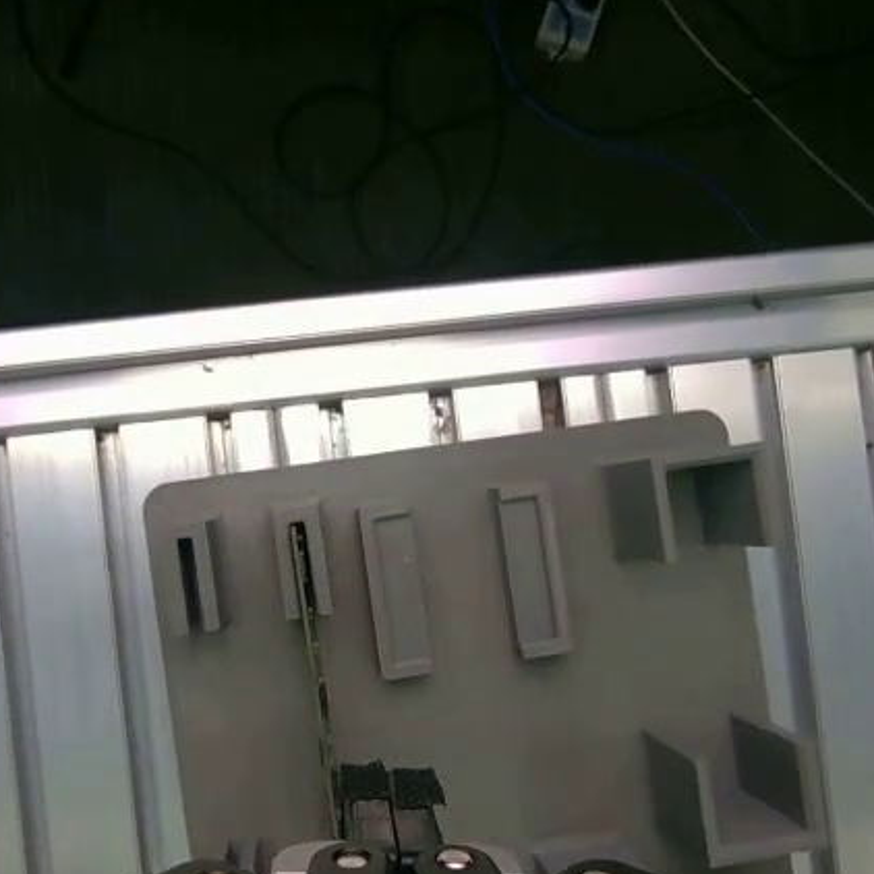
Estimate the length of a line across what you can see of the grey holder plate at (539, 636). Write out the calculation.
Real size ≈ 20.5 cm
Edge pixels: (177, 742), (758, 663)
Size in pixels = √((758 − 177)² + (742 − 663)²) = 586 px
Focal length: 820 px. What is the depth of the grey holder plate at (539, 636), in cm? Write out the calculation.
Depth = focal length × real size / size in pixels = 820 × 20.5 / 586 = 28.7 cm
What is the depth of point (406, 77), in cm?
114.6
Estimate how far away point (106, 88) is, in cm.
113.1
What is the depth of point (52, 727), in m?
0.286
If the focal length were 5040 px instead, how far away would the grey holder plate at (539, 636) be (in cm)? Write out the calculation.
Depth = focal length × real size / size in pixels = 5040 × 20.5 / 586 = 176.3 cm
